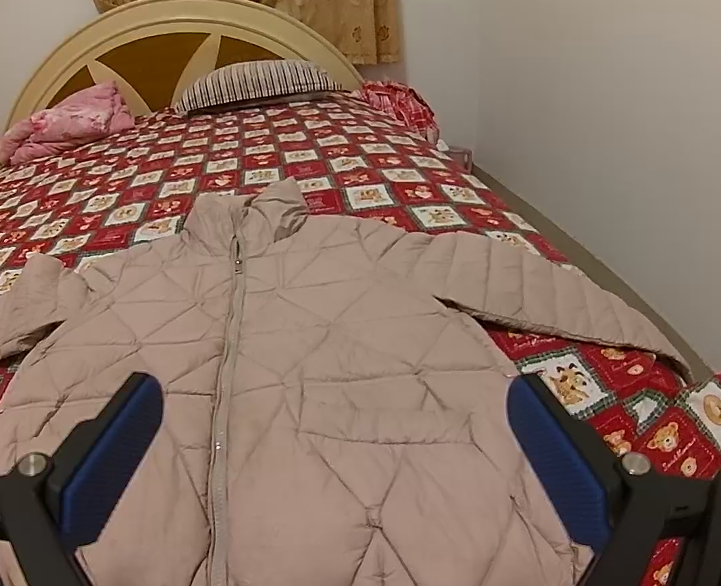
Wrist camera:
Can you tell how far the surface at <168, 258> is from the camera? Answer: Roughly 0.459 m.
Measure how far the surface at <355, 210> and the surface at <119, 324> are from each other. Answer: Roughly 0.401 m.
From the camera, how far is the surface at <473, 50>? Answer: Roughly 1.690 m.
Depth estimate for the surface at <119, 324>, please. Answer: Roughly 0.318 m.
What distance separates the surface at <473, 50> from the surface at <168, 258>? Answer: Roughly 1.846 m.
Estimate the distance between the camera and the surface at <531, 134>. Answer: Roughly 1.522 m.
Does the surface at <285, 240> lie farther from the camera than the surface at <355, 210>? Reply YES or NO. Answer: NO.
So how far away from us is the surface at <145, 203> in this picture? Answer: Roughly 0.664 m.
